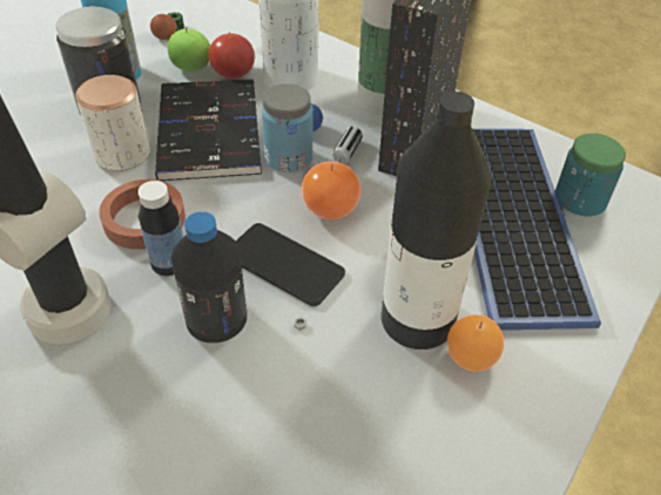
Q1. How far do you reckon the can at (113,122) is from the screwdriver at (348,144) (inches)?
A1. 12.2 in.

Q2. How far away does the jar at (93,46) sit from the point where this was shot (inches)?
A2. 36.7 in.

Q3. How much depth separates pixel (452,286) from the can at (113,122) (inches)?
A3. 7.9 in.

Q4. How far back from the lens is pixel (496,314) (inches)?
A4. 31.2 in.

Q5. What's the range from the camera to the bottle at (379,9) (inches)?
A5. 36.6 in.

